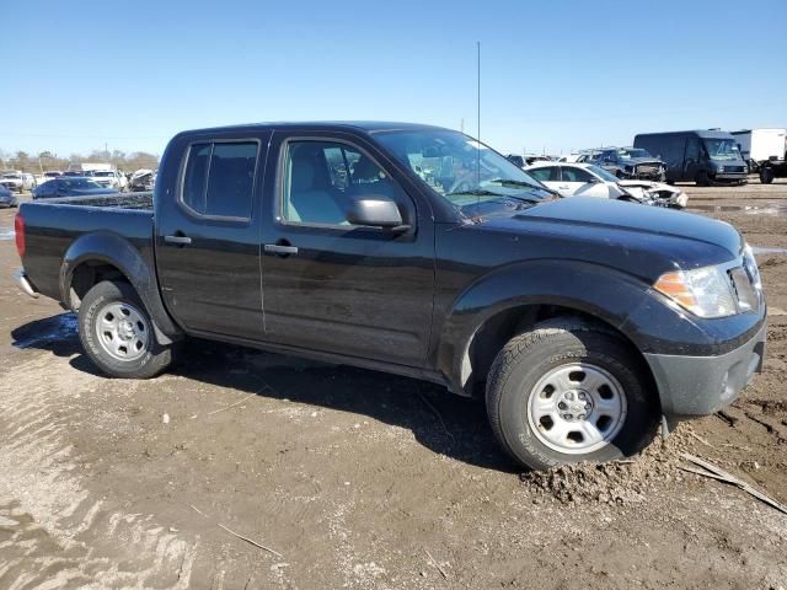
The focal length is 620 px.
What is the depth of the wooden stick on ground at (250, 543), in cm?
288.1
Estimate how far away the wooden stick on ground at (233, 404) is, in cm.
447.3
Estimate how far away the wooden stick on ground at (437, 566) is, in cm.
269.9
